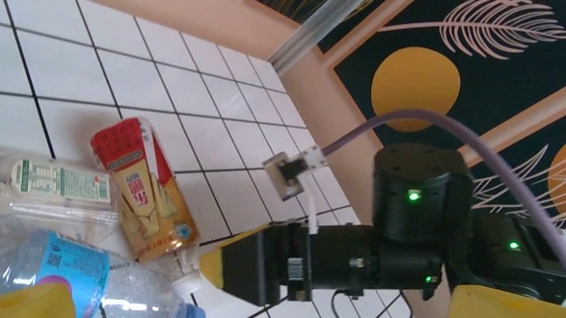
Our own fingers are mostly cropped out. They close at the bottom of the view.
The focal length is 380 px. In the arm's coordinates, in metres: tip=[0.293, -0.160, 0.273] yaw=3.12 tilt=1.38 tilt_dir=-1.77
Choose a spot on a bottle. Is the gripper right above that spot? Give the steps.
Bottle: at (127, 305)
Going straight down, the gripper lands: below the picture
Offset right in the picture ≈ 0.057 m
Offset up in the picture ≈ 0.103 m
Picture right, in the arm's axes = (cos(yaw), sin(yaw)) = (cos(3.12), sin(3.12)) = (-1.000, 0.022)
Picture up, in the arm's axes = (-sin(yaw), cos(yaw)) = (-0.022, -1.000)
Move = offset right × picture right + offset up × picture up = 0.057 × (-1.000, 0.022) + 0.103 × (-0.022, -1.000) = (-0.059, -0.102) m
Target = tip + move = (0.293, -0.160) + (-0.059, -0.102) = (0.234, -0.262) m
Length of the move = √((-0.059)² + (-0.102)²) = 0.118 m
Lined up (within 0.02 m)? 0.118 ≥ 0.02, so no
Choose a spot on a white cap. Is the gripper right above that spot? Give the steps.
White cap: at (190, 282)
Going straight down, the gripper lands: below the picture
Offset right in the picture ≈ 0.111 m
Offset up in the picture ≈ 0.146 m
Picture right, in the arm's axes = (cos(yaw), sin(yaw)) = (cos(3.12), sin(3.12)) = (-1.000, 0.022)
Picture up, in the arm's axes = (-sin(yaw), cos(yaw)) = (-0.022, -1.000)
Move = offset right × picture right + offset up × picture up = 0.111 × (-1.000, 0.022) + 0.146 × (-0.022, -1.000) = (-0.114, -0.144) m
Target = tip + move = (0.293, -0.160) + (-0.114, -0.144) = (0.179, -0.304) m
Length of the move = √((-0.114)² + (-0.144)²) = 0.184 m
Lined up (within 0.02 m)? 0.184 ≥ 0.02, so no
